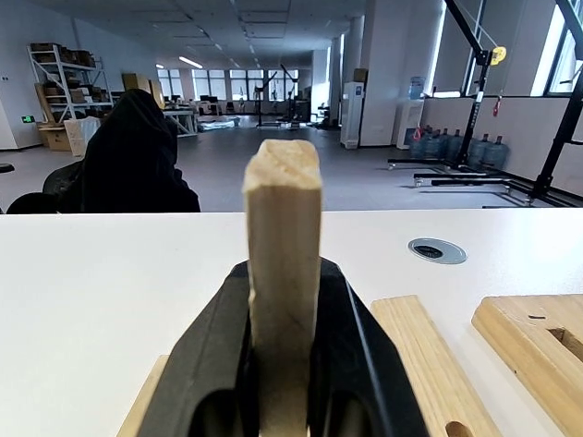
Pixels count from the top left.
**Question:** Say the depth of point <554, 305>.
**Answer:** 172 mm

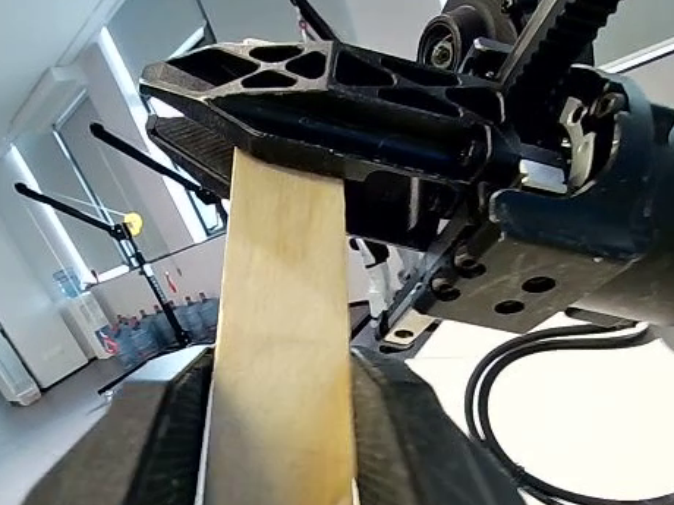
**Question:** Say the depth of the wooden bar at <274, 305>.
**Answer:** 97 mm

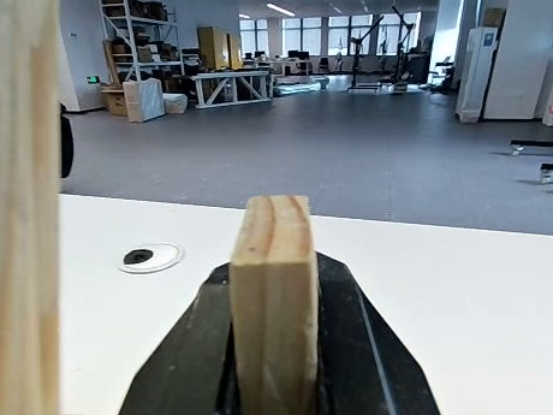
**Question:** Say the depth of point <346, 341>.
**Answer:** 59 mm

